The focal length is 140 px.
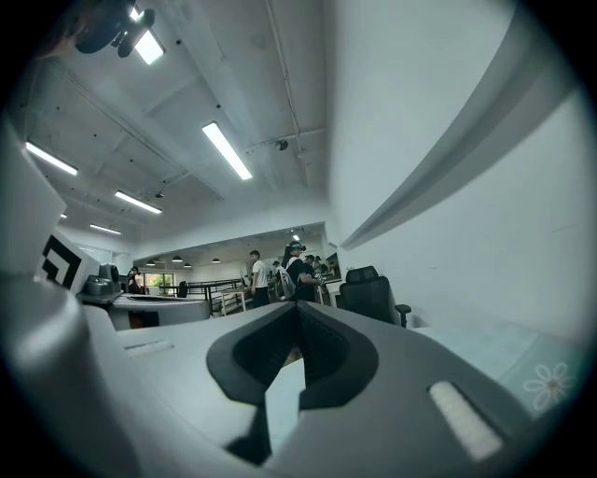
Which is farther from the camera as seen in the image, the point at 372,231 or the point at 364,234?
the point at 364,234

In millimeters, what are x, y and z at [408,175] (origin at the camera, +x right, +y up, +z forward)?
(567, 316, 589)

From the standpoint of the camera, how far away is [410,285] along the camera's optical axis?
917 mm

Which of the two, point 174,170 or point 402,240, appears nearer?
point 402,240

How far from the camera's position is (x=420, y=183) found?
0.666m

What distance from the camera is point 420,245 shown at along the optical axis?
782mm

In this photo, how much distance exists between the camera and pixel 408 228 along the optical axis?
0.891 meters

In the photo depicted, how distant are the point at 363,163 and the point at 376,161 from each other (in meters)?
0.231

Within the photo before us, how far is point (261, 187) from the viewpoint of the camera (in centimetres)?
368.1

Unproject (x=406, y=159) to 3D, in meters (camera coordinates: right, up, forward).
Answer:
(0.554, 0.396, 0.568)

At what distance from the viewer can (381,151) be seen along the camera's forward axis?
0.776 m

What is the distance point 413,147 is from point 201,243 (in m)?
4.726

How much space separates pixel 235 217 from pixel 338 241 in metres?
2.755

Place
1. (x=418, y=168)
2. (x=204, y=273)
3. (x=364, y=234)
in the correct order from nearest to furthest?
(x=418, y=168) → (x=364, y=234) → (x=204, y=273)

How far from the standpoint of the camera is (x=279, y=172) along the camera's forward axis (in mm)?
2975

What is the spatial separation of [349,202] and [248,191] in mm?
2975

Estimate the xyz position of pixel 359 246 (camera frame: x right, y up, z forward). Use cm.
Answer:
(94.5, -15.5, 208.0)

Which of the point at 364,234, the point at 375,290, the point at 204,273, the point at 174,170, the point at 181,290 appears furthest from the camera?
the point at 204,273

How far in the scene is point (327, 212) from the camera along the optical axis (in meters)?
3.360

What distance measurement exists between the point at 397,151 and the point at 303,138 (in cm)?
187.5

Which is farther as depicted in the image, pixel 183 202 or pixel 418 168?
pixel 183 202

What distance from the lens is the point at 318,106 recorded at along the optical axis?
1525 mm

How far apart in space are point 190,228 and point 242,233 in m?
1.925
